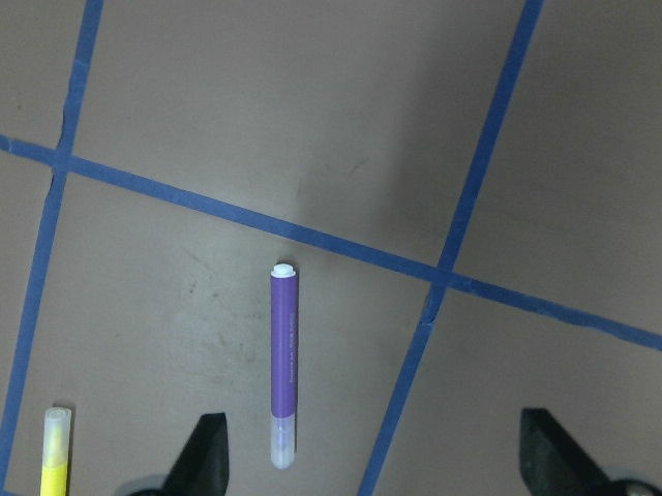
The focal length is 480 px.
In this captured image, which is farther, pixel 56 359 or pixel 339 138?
pixel 56 359

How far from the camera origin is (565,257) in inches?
11.71

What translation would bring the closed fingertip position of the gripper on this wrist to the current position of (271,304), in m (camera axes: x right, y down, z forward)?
(-0.051, -0.024, 0.138)

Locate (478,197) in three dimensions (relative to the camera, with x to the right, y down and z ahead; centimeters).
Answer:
(8.8, -3.2, 29.1)

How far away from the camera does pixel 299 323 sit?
30.7cm

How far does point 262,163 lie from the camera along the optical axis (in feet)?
0.947

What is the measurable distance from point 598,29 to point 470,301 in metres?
0.174

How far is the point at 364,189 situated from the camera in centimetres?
29.1

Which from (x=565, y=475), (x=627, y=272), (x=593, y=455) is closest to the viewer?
(x=565, y=475)

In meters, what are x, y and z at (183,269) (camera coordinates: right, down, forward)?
(-0.094, 0.012, 0.301)

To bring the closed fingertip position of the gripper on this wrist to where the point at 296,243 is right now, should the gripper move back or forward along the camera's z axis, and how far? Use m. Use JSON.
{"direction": "forward", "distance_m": 0.137}

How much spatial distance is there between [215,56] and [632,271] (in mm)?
285

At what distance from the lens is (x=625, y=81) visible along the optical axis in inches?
10.94

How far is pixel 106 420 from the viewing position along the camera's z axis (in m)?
0.320

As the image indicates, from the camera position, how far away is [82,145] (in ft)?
0.943

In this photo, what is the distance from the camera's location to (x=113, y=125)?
28.5 centimetres

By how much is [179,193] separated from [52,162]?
79 mm

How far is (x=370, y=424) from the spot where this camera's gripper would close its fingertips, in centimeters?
17.0

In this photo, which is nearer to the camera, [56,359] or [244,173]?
[244,173]

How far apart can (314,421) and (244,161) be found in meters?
0.175

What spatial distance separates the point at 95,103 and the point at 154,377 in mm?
175

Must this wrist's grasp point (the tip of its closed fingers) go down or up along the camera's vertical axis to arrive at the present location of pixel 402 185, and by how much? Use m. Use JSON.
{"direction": "up", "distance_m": 0.097}

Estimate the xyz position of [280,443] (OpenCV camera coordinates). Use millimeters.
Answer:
(-34, 126, 312)

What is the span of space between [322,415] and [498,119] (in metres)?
0.218

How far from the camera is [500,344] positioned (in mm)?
308

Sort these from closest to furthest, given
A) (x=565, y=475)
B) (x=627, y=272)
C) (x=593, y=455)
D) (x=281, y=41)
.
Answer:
1. (x=565, y=475)
2. (x=281, y=41)
3. (x=627, y=272)
4. (x=593, y=455)
